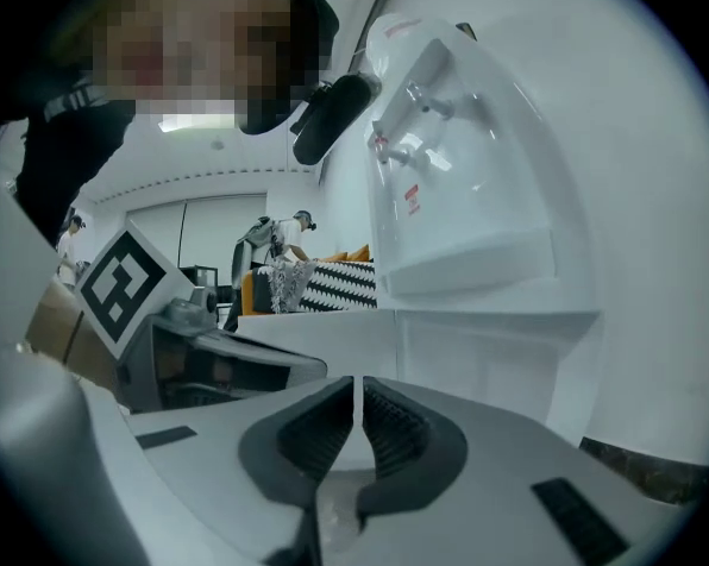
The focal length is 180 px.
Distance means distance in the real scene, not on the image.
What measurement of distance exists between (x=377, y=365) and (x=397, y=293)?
0.532 feet

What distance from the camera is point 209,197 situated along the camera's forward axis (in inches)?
111.31

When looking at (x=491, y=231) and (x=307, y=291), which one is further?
(x=307, y=291)

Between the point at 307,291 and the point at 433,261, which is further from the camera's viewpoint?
the point at 307,291

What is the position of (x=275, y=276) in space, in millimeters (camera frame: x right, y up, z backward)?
(-276, 24, -598)

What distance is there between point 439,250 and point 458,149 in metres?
0.13

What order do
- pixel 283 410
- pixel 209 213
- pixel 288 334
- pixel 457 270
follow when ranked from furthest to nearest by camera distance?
pixel 209 213 → pixel 288 334 → pixel 457 270 → pixel 283 410

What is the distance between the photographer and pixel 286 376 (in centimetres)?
11.3

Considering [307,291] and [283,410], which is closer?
[283,410]

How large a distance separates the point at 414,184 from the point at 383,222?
3.52 inches

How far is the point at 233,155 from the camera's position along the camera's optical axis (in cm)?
233.3

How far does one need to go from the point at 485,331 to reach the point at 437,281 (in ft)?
0.29

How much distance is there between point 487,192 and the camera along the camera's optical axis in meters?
0.14

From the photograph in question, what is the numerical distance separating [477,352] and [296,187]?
3.62m

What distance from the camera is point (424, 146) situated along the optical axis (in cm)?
22.1

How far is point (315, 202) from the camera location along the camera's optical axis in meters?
3.04

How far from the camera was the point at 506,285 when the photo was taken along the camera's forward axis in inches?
4.19

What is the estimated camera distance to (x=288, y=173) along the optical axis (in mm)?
3059

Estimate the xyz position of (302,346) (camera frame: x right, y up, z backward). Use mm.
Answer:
(-102, -124, -333)

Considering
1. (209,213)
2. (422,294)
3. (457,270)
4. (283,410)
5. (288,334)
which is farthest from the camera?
(209,213)

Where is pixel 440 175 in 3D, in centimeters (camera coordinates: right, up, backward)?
(11.1, 14.1, -20.0)

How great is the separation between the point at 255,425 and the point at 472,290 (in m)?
0.17

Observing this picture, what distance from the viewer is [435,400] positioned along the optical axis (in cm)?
7.0
